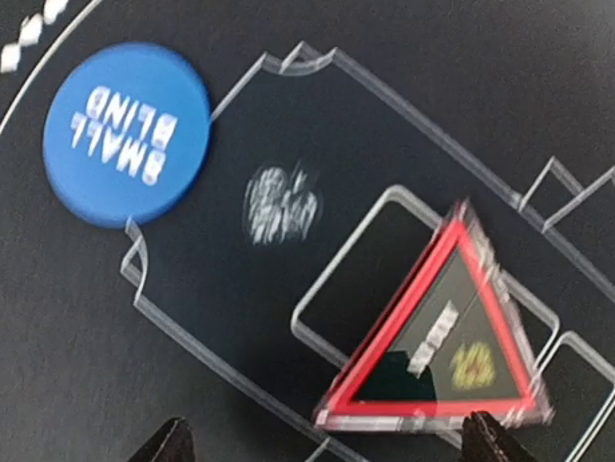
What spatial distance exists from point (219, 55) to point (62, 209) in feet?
0.203

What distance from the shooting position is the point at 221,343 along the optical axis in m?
0.118

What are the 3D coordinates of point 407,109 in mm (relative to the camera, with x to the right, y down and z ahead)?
(28, -34, 123)

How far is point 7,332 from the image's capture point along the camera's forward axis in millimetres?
115

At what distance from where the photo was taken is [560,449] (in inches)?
4.82

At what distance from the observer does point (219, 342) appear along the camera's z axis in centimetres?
11.8

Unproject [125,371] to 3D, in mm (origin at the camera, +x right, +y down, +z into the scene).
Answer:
(-50, 39, 116)

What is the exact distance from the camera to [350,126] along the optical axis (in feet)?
0.401

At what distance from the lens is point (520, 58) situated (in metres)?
0.126

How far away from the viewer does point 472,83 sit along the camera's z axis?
0.125 meters

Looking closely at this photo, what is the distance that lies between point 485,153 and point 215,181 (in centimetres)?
7.6

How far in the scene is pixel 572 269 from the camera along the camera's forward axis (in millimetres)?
125

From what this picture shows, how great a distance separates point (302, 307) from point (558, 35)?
4.69 inches

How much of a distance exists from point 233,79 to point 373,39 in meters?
0.042

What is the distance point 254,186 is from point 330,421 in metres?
0.066

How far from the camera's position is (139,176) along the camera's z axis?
115 mm

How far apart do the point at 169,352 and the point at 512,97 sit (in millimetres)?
123

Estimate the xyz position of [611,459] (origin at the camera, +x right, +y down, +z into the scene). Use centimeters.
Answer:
(10.5, 8.2, 12.3)
